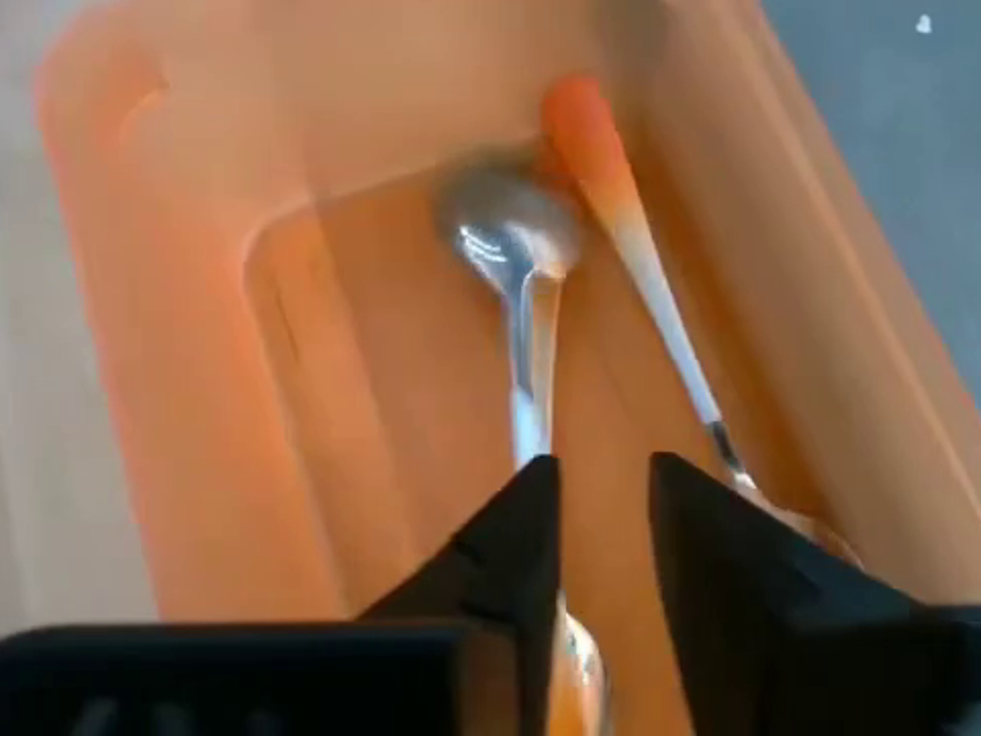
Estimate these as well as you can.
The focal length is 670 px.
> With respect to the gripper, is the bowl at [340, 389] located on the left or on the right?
Left, no doubt.
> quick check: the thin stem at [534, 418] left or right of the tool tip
The thin stem at [534, 418]? left.
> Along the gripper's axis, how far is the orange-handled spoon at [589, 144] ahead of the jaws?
The orange-handled spoon at [589, 144] is 84 millimeters ahead.
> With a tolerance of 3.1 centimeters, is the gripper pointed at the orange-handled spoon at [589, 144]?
no
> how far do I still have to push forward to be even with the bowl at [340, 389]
About 59 millimeters.
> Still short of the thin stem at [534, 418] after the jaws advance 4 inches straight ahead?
no
